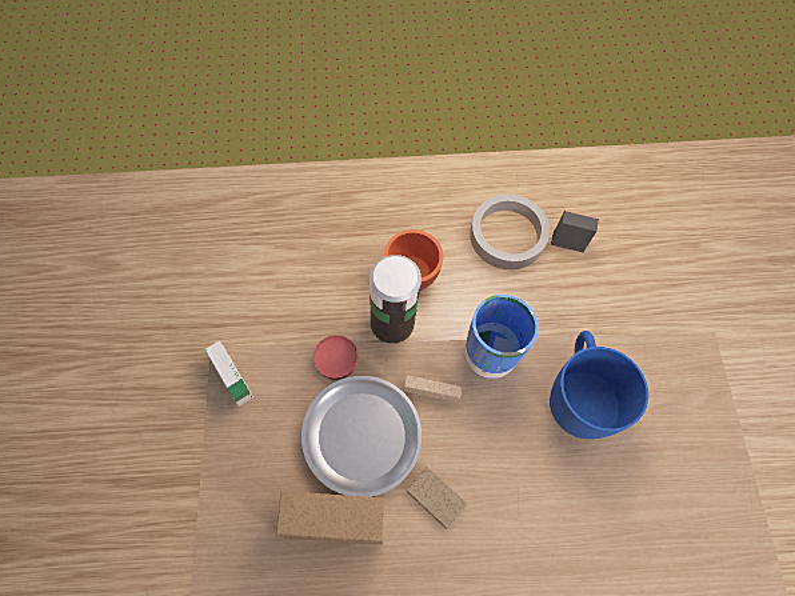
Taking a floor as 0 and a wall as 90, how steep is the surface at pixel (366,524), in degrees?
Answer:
0
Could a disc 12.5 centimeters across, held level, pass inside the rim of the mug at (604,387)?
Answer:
No.
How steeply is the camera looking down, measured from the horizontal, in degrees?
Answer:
67
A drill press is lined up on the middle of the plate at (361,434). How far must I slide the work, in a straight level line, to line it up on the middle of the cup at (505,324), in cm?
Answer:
17.9
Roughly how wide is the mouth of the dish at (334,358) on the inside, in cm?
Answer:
5.0
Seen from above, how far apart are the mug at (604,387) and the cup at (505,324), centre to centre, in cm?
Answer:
11.8
